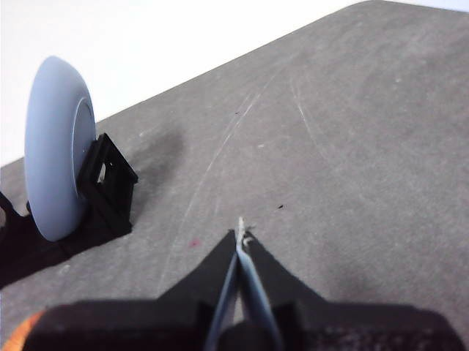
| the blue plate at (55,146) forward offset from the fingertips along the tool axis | 164 mm. |
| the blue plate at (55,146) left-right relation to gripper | Left. |
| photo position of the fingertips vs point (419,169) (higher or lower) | Lower. |
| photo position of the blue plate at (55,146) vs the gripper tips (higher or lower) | Higher. |
